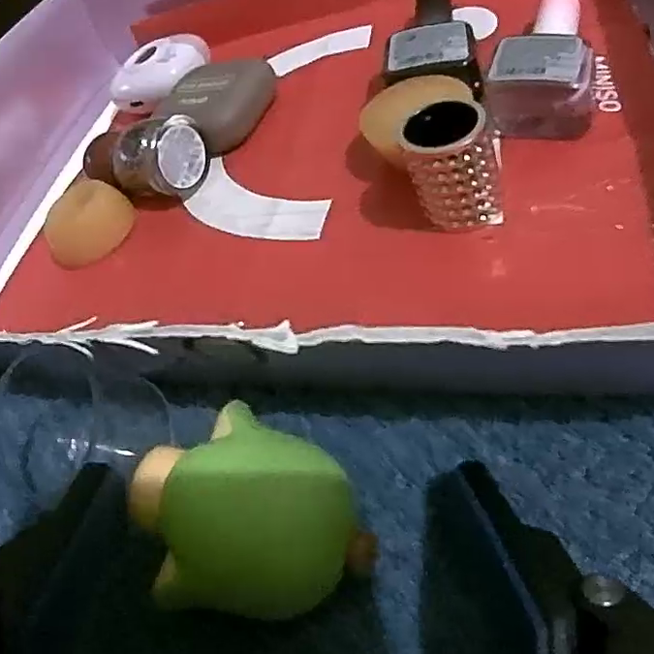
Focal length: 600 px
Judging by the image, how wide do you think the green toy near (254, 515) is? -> Maybe 1.5 inches.
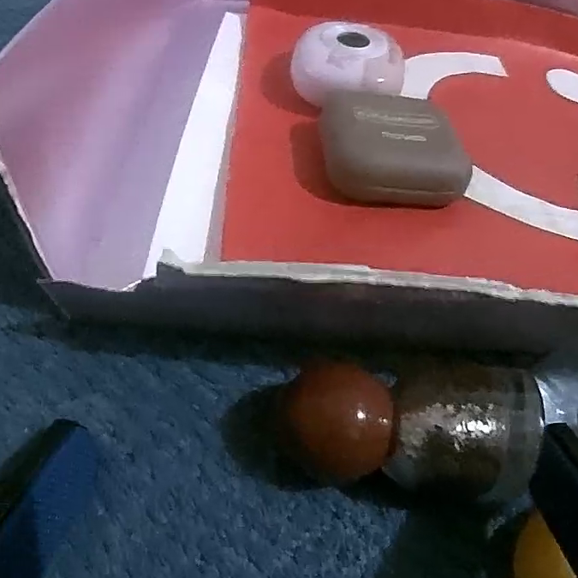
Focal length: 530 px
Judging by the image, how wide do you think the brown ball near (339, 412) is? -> Maybe 0.9 inches.
